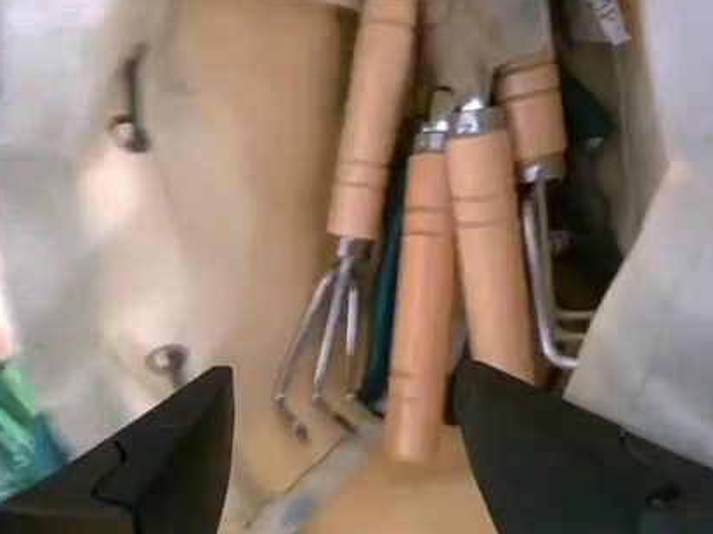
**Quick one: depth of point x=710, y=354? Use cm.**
8.6 cm

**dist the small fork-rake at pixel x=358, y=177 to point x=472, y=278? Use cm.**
4.6 cm

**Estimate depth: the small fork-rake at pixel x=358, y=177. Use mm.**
175 mm

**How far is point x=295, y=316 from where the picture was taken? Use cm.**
17.9 cm

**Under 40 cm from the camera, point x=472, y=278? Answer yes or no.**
Yes

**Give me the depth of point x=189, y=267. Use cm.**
14.0 cm

